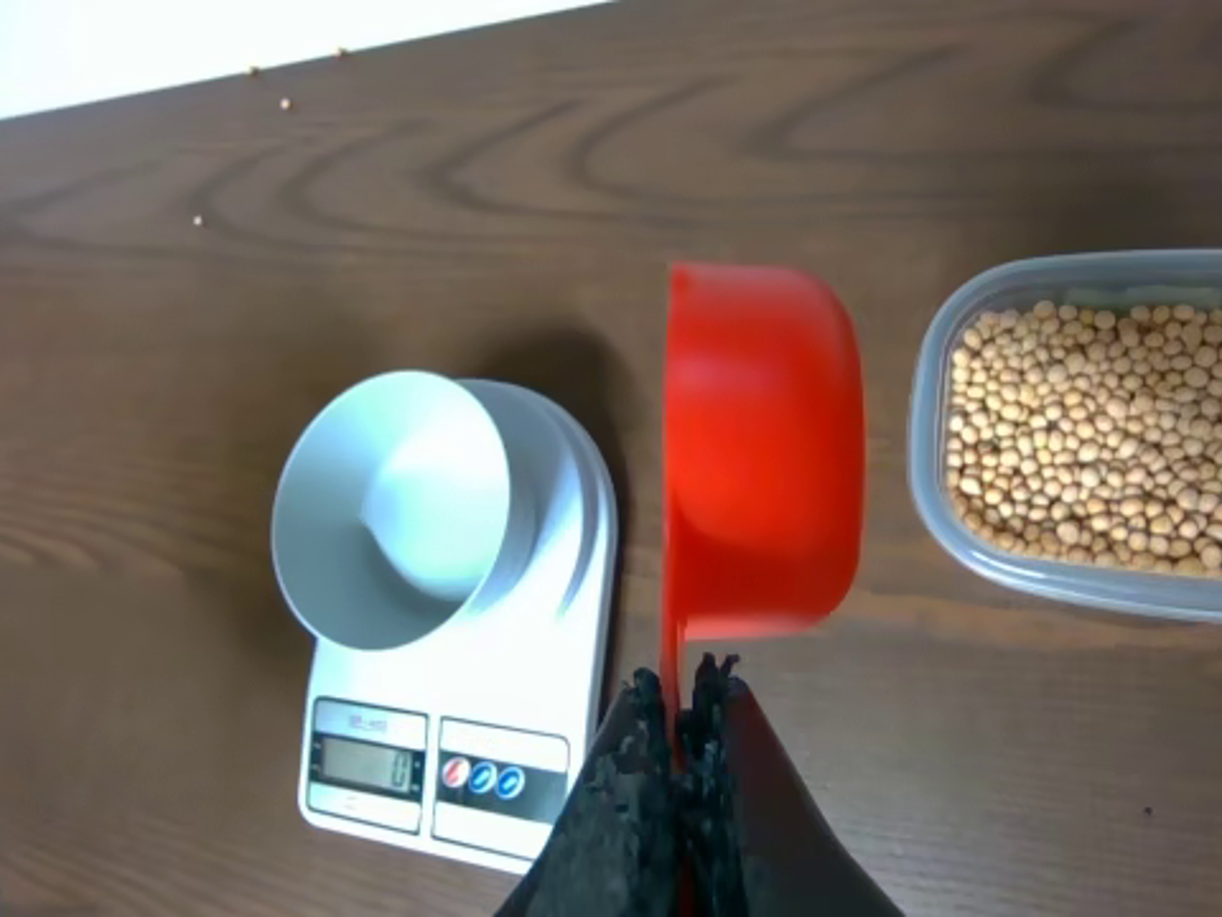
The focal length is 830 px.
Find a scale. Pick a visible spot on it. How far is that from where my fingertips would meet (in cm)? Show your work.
Where the fingertips would meet: at (657, 757), depth: about 9.5 cm
Scale: at (449, 717), depth: about 38.1 cm
Ahead = object depth - fingertip depth = 38.1 - 9.5 = 28.6 cm
Right of the fingertips: about -9.7 cm
Down from the fingertips: about 8.7 cm
Distance = sqrt(ahead^2 + right^2 + down^2) = sqrt(28.6^2 + (-9.7)^2 + 8.7^2) = 31.4 cm
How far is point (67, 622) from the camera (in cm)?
50.7
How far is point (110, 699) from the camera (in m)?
0.482
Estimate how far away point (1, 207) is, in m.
0.638
